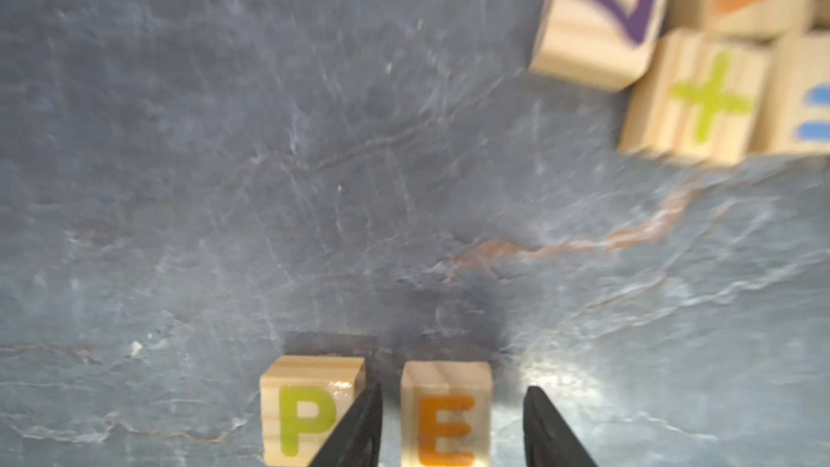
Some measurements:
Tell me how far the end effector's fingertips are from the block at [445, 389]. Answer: Estimated at 0.4cm.
